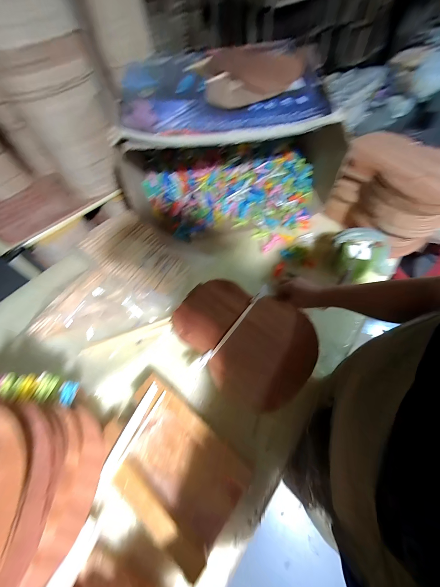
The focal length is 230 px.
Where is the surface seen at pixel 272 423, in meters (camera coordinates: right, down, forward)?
(0.109, 0.271, 0.468)

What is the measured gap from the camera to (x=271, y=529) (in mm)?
1003

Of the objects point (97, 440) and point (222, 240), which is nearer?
point (97, 440)

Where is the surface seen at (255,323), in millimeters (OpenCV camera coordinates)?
(80, 67, 509)

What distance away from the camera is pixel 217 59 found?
71.0 cm

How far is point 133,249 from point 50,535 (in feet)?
1.863

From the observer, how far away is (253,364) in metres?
0.477

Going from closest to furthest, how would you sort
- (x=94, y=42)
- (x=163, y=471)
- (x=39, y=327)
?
(x=163, y=471), (x=39, y=327), (x=94, y=42)

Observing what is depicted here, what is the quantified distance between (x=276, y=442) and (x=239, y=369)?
163 millimetres

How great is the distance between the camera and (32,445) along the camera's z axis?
1.049 ft

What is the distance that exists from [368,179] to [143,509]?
2.895 ft

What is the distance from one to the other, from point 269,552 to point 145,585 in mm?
915

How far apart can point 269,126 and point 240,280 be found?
1.279ft

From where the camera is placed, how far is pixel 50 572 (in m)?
0.322

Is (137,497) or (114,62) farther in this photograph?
(114,62)

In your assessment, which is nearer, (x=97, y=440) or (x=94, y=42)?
(x=97, y=440)

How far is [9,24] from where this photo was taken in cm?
53.8

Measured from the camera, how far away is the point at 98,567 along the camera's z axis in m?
0.354

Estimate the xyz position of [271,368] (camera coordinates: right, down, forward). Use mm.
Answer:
(107, 157, 470)

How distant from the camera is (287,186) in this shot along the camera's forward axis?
0.788 m

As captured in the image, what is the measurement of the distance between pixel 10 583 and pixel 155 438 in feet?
0.763

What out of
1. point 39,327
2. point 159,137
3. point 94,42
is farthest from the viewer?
point 94,42

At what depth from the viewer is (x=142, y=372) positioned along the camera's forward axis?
1.733 ft
